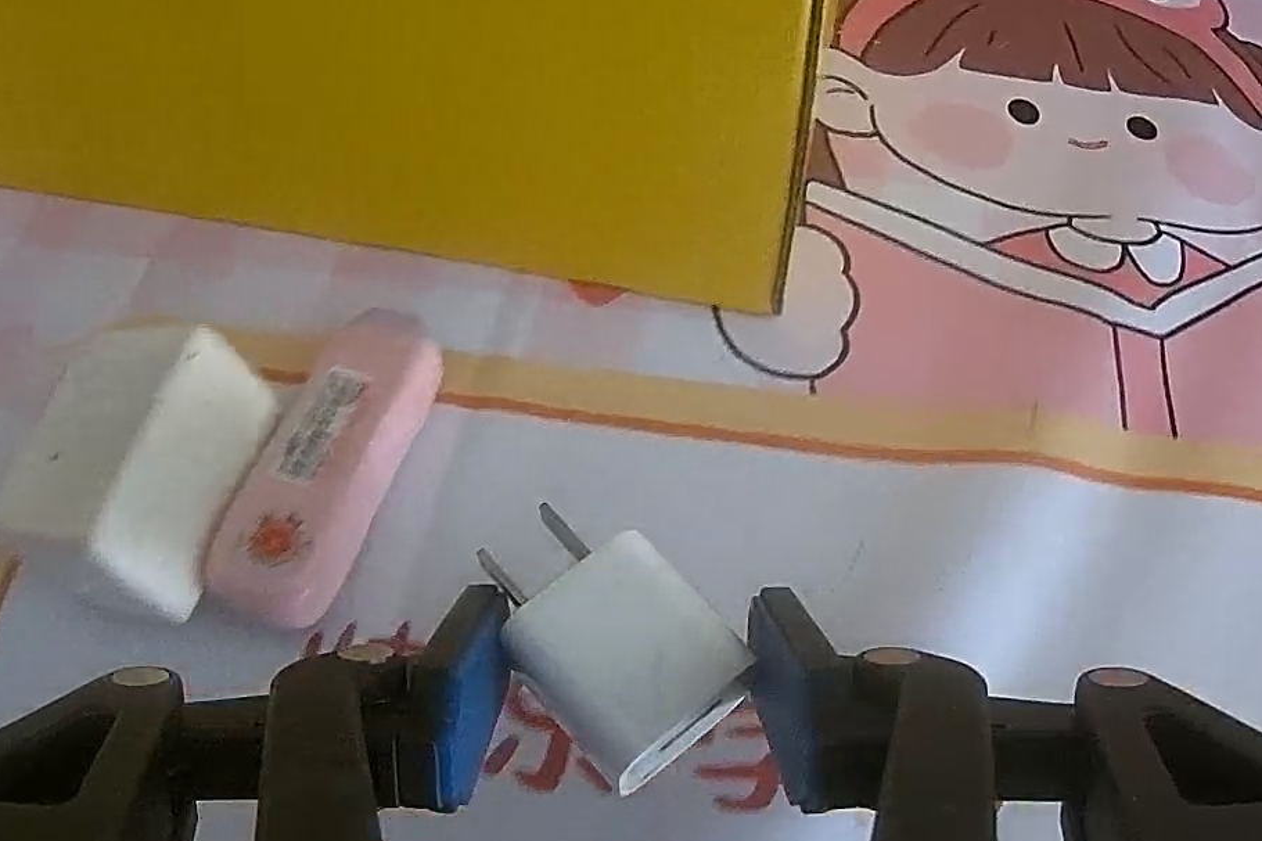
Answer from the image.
### Assuming x increases rightward, does the pink flat case at (x=326, y=482) have a smaller x-coordinate than the image's centre pixel?
Yes

### To correct an aim that landed on the white block at (x=136, y=475) when the white plug charger was the target, which way in the image should it move, right or left?
Right

### Sliding the camera sideways to get the pink flat case at (x=326, y=482) out of the shot quickest, which way should it move, right or left?
Right

